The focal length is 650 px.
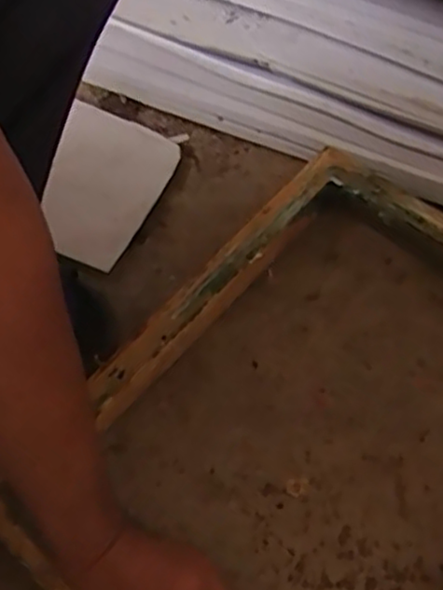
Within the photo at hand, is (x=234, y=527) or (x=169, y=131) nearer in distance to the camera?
(x=234, y=527)

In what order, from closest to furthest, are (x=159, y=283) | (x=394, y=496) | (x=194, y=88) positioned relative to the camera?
(x=394, y=496) → (x=159, y=283) → (x=194, y=88)

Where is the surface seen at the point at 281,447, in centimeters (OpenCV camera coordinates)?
(5.1, 12.9, 53.3)

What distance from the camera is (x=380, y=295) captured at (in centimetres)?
59.5

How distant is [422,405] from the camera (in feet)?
1.751

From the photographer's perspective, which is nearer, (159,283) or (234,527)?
(234,527)

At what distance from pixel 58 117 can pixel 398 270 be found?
0.324 m

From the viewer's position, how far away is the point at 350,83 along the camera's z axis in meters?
0.604

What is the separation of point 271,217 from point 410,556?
0.318 meters

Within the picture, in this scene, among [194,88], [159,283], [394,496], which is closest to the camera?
[394,496]

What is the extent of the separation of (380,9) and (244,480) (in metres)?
0.416

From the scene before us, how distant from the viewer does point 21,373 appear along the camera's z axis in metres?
0.351

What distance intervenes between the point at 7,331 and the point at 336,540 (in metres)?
0.302

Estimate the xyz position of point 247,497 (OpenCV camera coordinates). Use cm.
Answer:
(2.2, 16.7, 51.9)

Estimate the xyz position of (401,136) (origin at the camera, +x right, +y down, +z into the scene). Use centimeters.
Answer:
(16.7, -14.3, 60.4)

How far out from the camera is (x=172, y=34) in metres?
0.677

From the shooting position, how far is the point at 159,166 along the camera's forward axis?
68.0cm

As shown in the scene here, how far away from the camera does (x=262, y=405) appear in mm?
555

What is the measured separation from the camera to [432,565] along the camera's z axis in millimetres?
464

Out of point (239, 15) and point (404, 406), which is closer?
point (404, 406)

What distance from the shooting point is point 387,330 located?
0.577 metres

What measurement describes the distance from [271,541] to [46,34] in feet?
1.251

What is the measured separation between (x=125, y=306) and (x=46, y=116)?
21.6cm
